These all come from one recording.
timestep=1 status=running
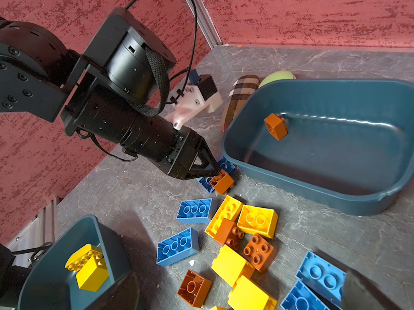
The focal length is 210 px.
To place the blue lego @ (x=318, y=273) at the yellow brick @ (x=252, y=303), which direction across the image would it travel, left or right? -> Left.
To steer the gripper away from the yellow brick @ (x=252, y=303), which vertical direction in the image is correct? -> Up.
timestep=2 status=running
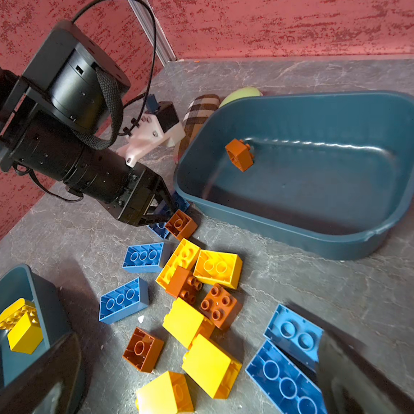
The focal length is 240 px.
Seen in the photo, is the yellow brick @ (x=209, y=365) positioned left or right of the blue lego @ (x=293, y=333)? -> Left.
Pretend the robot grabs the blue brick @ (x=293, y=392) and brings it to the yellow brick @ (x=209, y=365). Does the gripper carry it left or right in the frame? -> Left.
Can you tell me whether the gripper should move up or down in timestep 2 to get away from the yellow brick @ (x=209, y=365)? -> Up.
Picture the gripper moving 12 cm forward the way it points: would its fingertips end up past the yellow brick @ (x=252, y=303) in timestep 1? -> Yes.
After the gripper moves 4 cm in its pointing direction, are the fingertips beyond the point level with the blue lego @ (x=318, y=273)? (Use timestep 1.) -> No.
